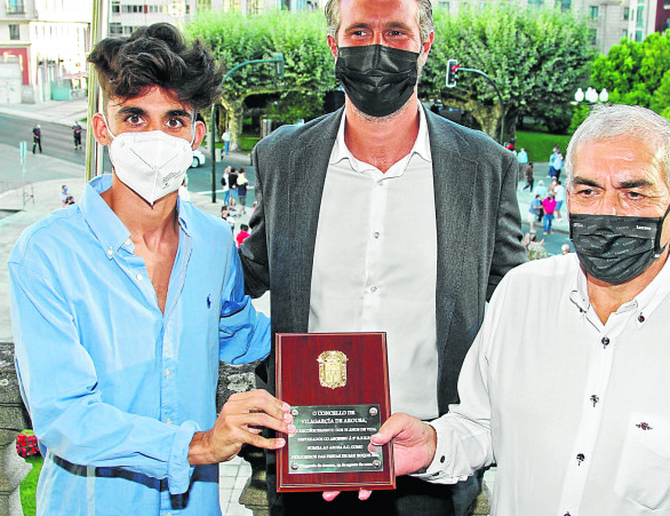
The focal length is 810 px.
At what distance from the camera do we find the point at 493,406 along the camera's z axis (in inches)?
100

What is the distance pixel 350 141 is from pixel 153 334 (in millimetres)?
1119

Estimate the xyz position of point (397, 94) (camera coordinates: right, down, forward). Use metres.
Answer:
(0.24, -0.63, 3.10)

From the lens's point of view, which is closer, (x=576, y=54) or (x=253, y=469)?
(x=253, y=469)

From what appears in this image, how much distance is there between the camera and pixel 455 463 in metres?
2.56

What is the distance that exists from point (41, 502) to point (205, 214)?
3.75 feet

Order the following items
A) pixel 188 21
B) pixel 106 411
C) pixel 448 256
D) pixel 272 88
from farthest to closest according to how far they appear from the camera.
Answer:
1. pixel 188 21
2. pixel 272 88
3. pixel 448 256
4. pixel 106 411

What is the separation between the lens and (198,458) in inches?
92.9

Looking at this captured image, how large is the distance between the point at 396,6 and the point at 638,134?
1149 mm

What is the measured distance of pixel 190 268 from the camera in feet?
8.71

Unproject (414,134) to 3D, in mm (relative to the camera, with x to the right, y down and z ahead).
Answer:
(310, -480, 3148)

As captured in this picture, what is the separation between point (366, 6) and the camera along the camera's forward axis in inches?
123

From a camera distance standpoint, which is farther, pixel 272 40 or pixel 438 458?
pixel 272 40

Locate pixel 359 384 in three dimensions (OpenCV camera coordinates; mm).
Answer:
(75, 381, 2445)

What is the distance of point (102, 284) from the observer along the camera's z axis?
2.48m

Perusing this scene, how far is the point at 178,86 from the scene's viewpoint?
2723 mm

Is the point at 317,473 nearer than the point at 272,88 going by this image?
Yes

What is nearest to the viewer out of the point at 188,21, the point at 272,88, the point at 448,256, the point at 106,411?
the point at 106,411

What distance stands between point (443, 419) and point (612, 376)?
1.87 feet

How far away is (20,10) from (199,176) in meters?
39.8

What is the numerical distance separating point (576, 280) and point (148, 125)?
1501 millimetres

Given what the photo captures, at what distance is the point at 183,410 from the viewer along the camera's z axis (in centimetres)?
257

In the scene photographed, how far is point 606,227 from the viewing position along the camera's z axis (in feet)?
7.89
